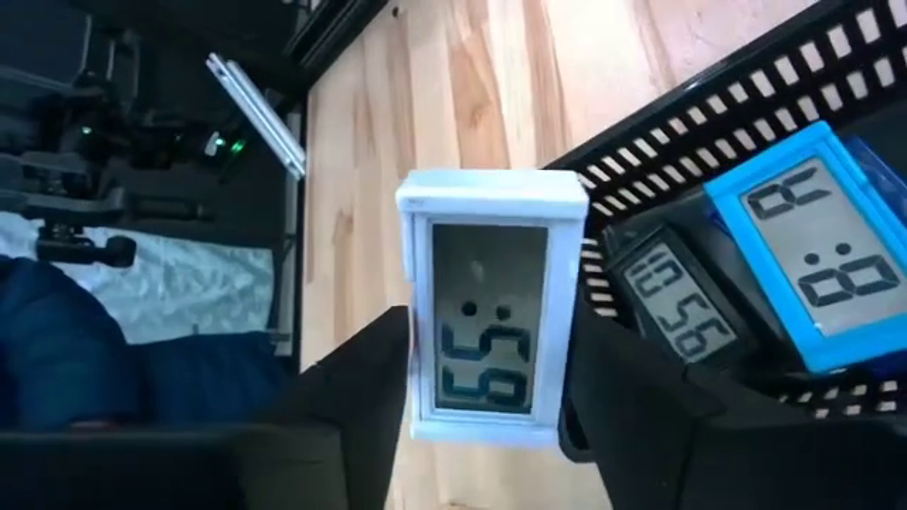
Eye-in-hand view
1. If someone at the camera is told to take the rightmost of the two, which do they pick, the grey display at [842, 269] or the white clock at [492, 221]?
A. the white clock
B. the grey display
B. the grey display
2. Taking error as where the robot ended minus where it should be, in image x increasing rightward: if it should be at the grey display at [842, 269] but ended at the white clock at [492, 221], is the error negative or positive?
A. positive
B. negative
B. negative
